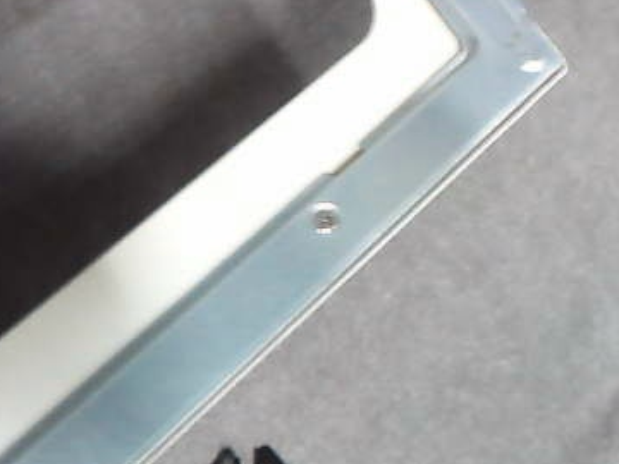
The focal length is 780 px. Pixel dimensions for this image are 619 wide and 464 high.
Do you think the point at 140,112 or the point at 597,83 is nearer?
the point at 140,112

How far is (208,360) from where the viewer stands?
0.593 ft

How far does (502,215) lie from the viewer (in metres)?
0.285

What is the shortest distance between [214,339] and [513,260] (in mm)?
140

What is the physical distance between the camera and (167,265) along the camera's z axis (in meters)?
0.189

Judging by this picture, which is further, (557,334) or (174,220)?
(557,334)

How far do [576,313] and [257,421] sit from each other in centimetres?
13.1

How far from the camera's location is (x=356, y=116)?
21.5 centimetres

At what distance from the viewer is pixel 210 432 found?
0.748ft

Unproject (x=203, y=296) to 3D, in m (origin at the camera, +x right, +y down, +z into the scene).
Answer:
(-0.026, 0.016, 0.187)

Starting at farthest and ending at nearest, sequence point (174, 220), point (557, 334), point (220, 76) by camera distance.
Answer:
1. point (557, 334)
2. point (220, 76)
3. point (174, 220)

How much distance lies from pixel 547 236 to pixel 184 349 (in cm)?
16.3

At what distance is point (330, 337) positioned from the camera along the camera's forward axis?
0.819ft

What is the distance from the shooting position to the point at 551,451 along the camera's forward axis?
0.282 metres

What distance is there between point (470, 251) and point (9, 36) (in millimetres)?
164

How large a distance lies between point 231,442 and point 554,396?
0.124 metres

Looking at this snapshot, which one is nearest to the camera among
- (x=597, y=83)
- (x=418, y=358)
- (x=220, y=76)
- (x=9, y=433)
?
(x=9, y=433)

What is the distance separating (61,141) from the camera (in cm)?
21.9

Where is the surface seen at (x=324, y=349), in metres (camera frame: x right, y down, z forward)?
(0.005, 0.038, 0.248)

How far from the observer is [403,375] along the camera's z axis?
0.260 m

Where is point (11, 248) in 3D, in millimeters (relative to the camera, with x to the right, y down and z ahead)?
(-82, 4, 209)

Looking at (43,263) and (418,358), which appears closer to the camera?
(43,263)
